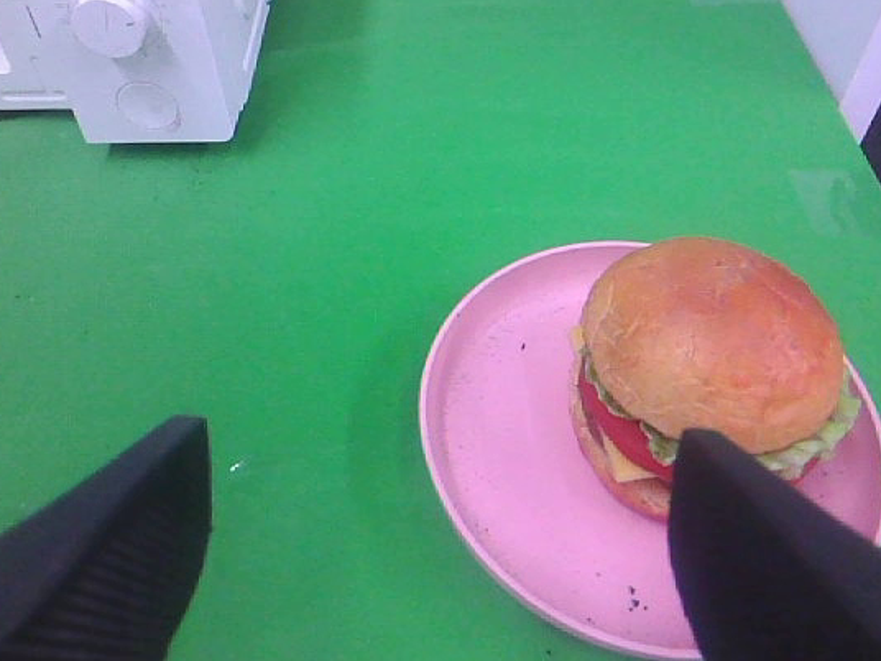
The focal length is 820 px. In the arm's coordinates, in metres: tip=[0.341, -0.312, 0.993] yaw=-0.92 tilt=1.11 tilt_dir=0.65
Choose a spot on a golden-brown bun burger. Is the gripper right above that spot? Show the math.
Golden-brown bun burger: pixel (714, 370)
Going straight down, the gripper lands: below the picture
Error right in the picture ≈ 0.098 m
Error up in the picture ≈ 0.112 m
Picture right, in the arm's axes = (cos(yaw), sin(yaw)) = (cos(-0.92), sin(-0.92)) = (0.606, -0.796)
Picture up, in the arm's axes = (-sin(yaw), cos(yaw)) = (0.796, 0.606)
Move = error right × picture right + error up × picture up = 0.098 × (0.606, -0.796) + 0.112 × (0.796, 0.606) = (0.149, -0.010) m
Target = tip + move = (0.341, -0.312) + (0.149, -0.010) = (0.490, -0.322) m
Distance to move = √(0.149² + (-0.010)²) = 0.149 m
Lined up (within 0.02 m)? 0.149 ≥ 0.02, so no
